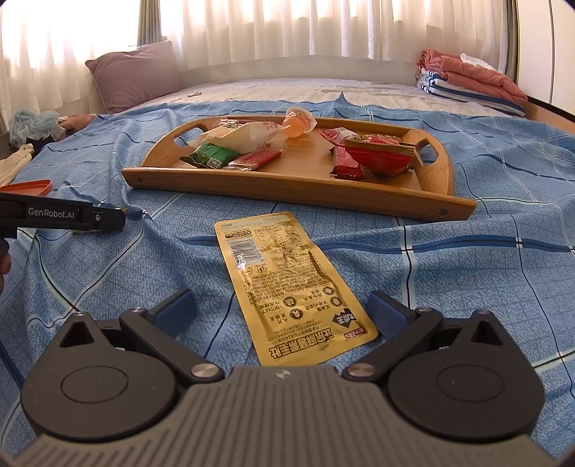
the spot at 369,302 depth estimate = 13 cm
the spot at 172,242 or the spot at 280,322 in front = The spot at 280,322
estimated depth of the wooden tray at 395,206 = 21 cm
